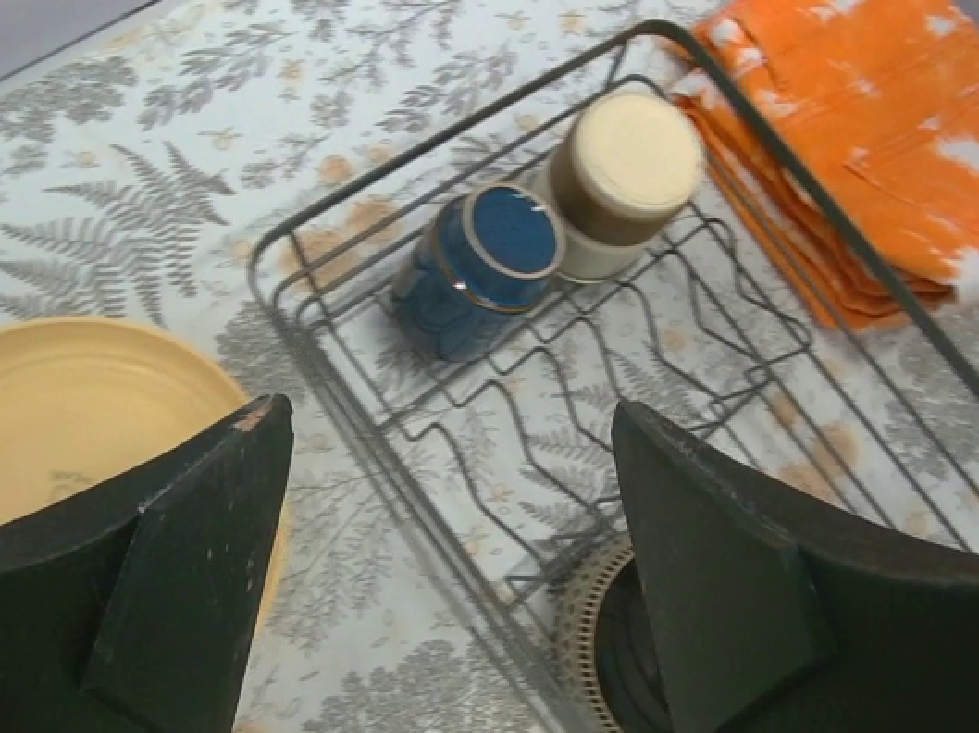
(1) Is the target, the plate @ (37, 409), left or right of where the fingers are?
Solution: left
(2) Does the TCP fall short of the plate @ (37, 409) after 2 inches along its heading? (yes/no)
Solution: yes
